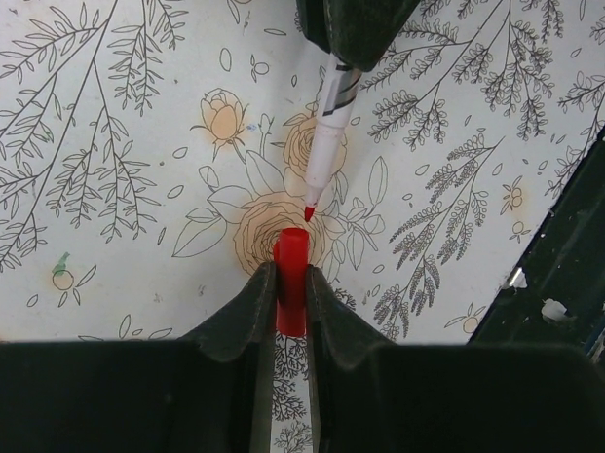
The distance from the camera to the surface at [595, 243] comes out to 20 centimetres.
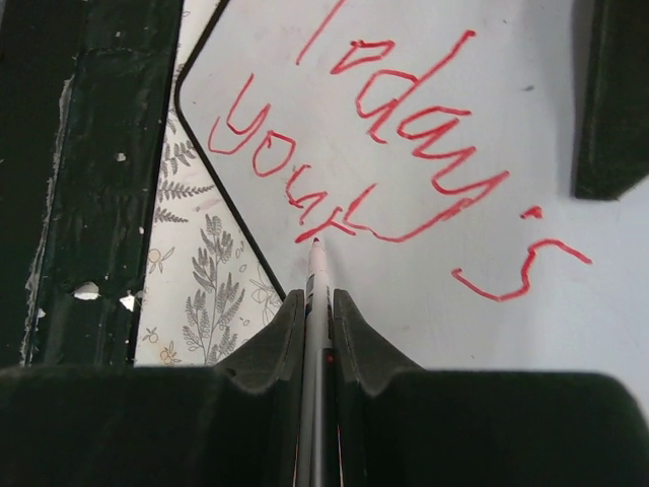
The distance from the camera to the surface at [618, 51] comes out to 12 centimetres.
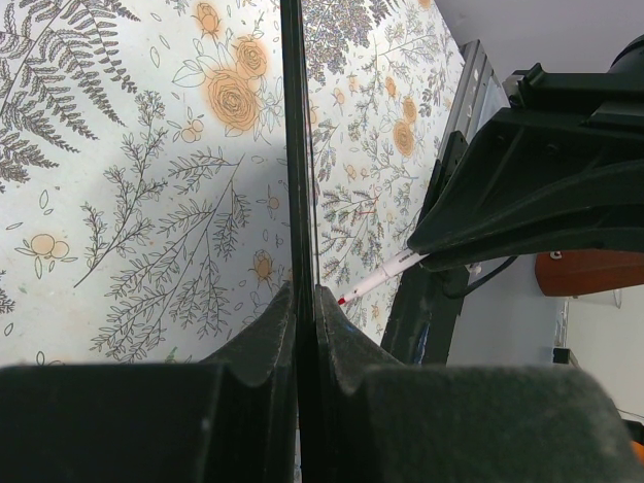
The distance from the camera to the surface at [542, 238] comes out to 19 centimetres.
